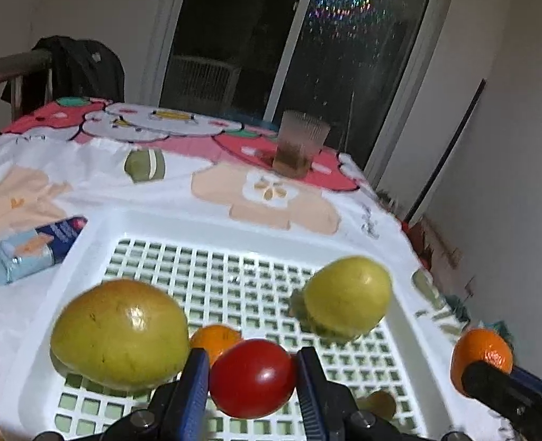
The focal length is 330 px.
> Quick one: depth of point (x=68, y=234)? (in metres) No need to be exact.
0.27 metres.
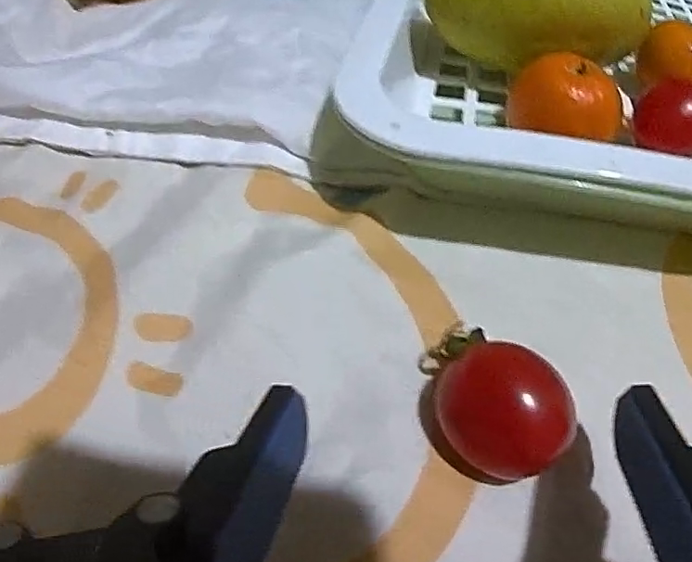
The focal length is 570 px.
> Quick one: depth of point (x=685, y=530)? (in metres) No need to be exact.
0.07 metres.
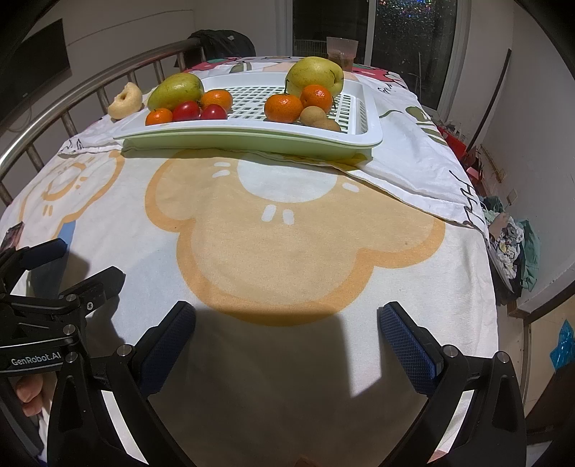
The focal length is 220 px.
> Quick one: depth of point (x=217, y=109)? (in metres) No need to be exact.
0.19 metres.
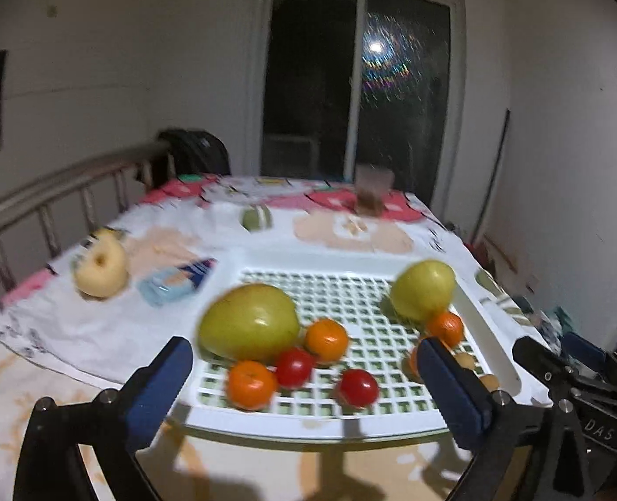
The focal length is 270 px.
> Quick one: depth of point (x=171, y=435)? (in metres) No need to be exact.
0.15 metres.
